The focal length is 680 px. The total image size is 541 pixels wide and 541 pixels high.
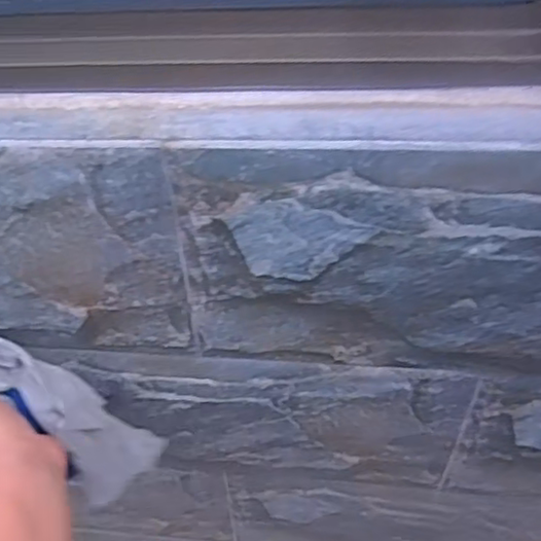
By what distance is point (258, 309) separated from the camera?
17.55 inches

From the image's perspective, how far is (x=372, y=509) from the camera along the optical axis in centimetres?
67.0

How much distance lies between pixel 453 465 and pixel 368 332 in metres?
0.20

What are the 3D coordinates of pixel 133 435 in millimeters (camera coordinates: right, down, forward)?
(-114, 136, 556)

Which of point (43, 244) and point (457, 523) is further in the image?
point (457, 523)

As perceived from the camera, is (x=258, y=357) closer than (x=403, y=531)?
Yes

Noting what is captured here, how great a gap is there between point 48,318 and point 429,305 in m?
0.26

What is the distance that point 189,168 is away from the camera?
0.36 metres

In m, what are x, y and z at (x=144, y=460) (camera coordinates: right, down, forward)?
(-0.107, 0.161, 0.572)

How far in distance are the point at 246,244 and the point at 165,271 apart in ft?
0.19

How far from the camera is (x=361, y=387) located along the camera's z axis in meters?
0.51

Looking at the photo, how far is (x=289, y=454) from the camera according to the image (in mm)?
594

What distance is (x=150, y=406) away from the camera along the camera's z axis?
549 millimetres

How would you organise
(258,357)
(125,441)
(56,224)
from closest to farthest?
1. (56,224)
2. (258,357)
3. (125,441)

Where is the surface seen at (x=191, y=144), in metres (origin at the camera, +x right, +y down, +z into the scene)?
(-0.041, -0.066, 0.353)

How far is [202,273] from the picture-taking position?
42.4 centimetres

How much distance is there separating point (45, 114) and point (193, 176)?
3.65 inches

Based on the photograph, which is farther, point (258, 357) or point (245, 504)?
point (245, 504)

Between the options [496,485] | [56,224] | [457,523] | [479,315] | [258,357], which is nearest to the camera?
[56,224]

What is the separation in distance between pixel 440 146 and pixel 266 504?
454mm

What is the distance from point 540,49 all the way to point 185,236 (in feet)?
0.69

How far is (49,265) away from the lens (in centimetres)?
42.7

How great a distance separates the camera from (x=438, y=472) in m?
0.60
